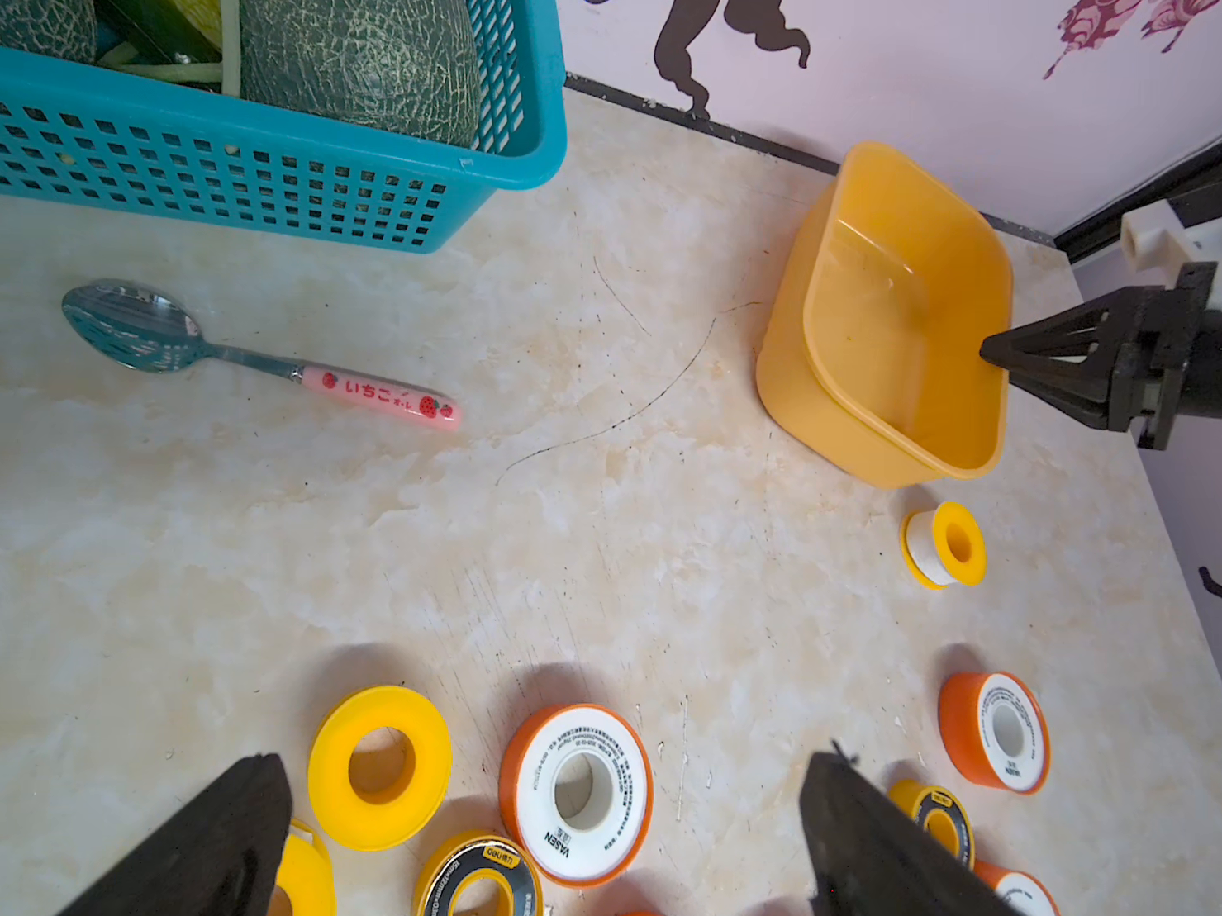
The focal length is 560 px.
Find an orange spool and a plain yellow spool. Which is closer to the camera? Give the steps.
Orange spool: pixel (991, 714), depth ~ 36.0 cm
Plain yellow spool: pixel (373, 820), depth ~ 21.9 cm
Compare the depths: 21.9 < 36.0
Closer to the camera: plain yellow spool
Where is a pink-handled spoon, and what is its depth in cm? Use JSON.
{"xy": [126, 318], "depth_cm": 23.9}
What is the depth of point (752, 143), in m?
0.50
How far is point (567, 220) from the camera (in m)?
0.37
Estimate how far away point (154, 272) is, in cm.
26.5
